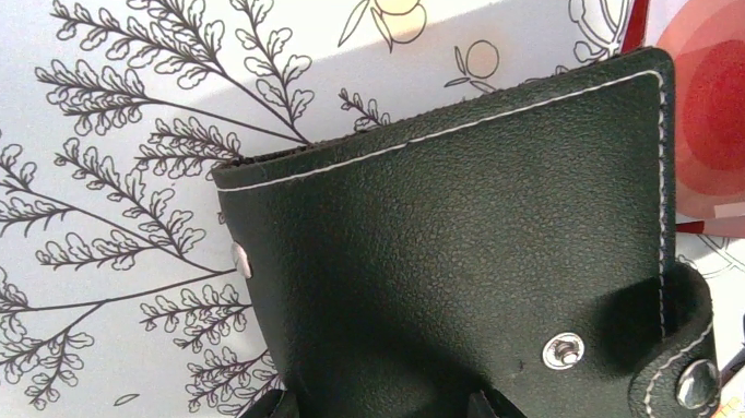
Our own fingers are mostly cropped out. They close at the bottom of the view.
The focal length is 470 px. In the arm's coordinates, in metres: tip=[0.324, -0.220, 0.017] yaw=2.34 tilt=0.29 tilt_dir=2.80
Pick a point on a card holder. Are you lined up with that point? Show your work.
Card holder: pixel (453, 235)
Spot straight below the gripper: (385, 415)
Error right in the picture ≈ 0.011 m
Error up in the picture ≈ 0.040 m
Picture right, in the arm's axes = (cos(yaw), sin(yaw)) = (cos(2.34), sin(2.34)) = (-0.696, 0.718)
Picture up, in the arm's axes = (-sin(yaw), cos(yaw)) = (-0.718, -0.696)
Move = error right * picture right + error up * picture up = 0.011 * (-0.696, 0.718) + 0.040 * (-0.718, -0.696) = (-0.036, -0.020) m
Goal = tip + move = (0.324, -0.220) + (-0.036, -0.020) = (0.288, -0.240) m
Distance to move = sqrt((-0.036)^2 + (-0.020)^2) = 0.041 m
Lined up (within 0.02 m)? 0.041 >= 0.02, so no
